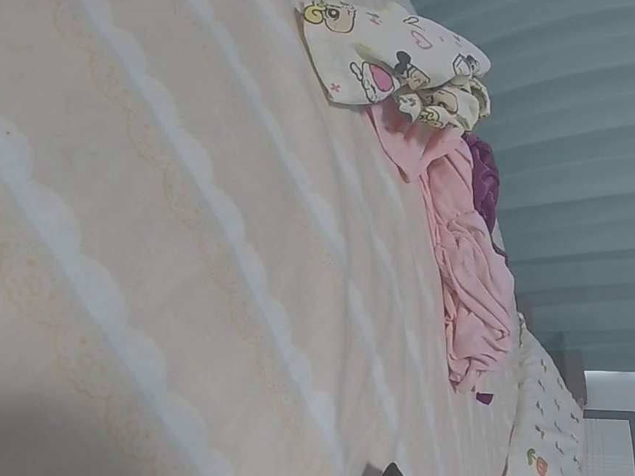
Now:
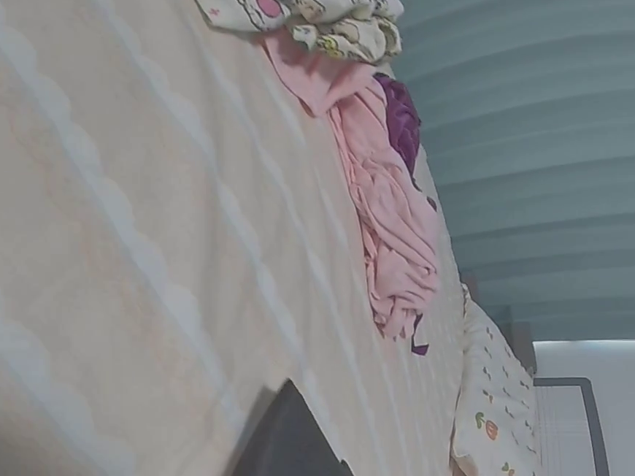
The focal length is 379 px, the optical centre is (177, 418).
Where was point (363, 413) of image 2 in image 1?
[436, 469]
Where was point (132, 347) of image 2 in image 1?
[287, 452]
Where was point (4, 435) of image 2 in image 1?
out of view
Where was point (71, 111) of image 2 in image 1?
[244, 229]
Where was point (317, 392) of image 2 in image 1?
[405, 460]
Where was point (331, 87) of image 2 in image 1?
[425, 151]
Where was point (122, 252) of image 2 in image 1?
[283, 368]
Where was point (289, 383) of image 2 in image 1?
[393, 465]
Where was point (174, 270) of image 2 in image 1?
[317, 377]
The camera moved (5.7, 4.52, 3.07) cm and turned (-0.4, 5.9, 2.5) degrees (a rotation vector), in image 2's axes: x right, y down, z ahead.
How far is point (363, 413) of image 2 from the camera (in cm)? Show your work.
In image 1: (436, 469)
Lens distortion: too large to triangulate
Depth by eye: about 35.0 cm
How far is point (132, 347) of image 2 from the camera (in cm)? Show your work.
In image 1: (287, 452)
Lens distortion: small
With the camera's turn undone = (287, 452) rotated by (0.4, -5.9, -2.5) degrees = (247, 445)
Disparity in x = 247 - 132 = 115 px
Pixels from centre = 247 - 177 = 70 px
Depth = (focal length * move right - pixels from centre * move ahead) / disparity = (379 * 5.7 - 70 * 3.07) / 115 = (2160.3 - 214.9) / 115 = 1945.4 / 115 = 16.9 cm
